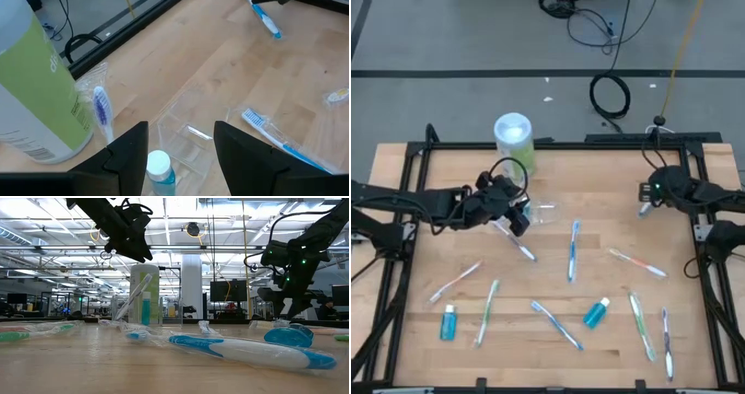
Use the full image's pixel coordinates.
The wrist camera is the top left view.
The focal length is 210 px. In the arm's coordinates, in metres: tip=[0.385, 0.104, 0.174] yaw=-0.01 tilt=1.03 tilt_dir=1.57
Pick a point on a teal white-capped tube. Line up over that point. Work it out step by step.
Teal white-capped tube: at (159, 167)
Where the gripper would land: (174, 189)
Offset right in the image ≈ -0.013 m
Offset up in the image ≈ 0.009 m
Image right, in the arm's axes = (cos(yaw), sin(yaw)) = (cos(-0.01), sin(-0.01)) = (1.000, -0.010)
Image up, in the arm's axes = (-sin(yaw), cos(yaw)) = (0.010, 1.000)
Move = offset right · image right + offset up · image up = -0.013 · (1.000, -0.010) + 0.009 · (0.010, 1.000) = (-0.013, 0.009) m
Target = tip + move = (0.385, 0.104) + (-0.013, 0.009) = (0.372, 0.113) m
Length of the move = √((-0.013)² + 0.009²) = 0.016 m
Already lined up (within 0.02 m)? 0.016 < 0.02, so yes
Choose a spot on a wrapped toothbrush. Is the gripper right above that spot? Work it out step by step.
Wrapped toothbrush: at (102, 110)
Where the gripper would land: (174, 189)
Offset right in the image ≈ -0.055 m
Offset up in the image ≈ 0.034 m
Image right, in the arm's axes = (cos(yaw), sin(yaw)) = (cos(-0.01), sin(-0.01)) = (1.000, -0.010)
Image up, in the arm's axes = (-sin(yaw), cos(yaw)) = (0.010, 1.000)
Move = offset right · image right + offset up · image up = -0.055 · (1.000, -0.010) + 0.034 · (0.010, 1.000) = (-0.055, 0.035) m
Target = tip + move = (0.385, 0.104) + (-0.055, 0.035) = (0.330, 0.139) m
Length of the move = √((-0.055)² + 0.035²) = 0.065 m
Lined up (within 0.02 m)? 0.065 ≥ 0.02, so no
